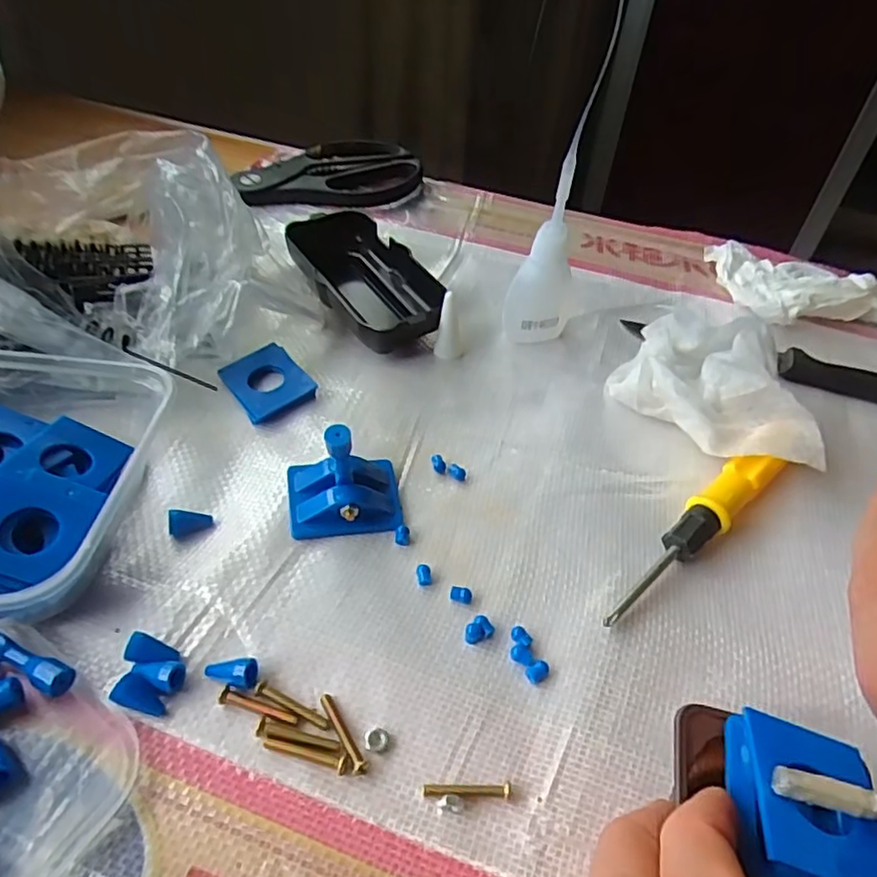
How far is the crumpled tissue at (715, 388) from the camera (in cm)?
28.8
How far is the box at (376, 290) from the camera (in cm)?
34.8
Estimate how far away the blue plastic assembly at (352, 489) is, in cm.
24.4
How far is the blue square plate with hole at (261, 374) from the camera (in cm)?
30.0
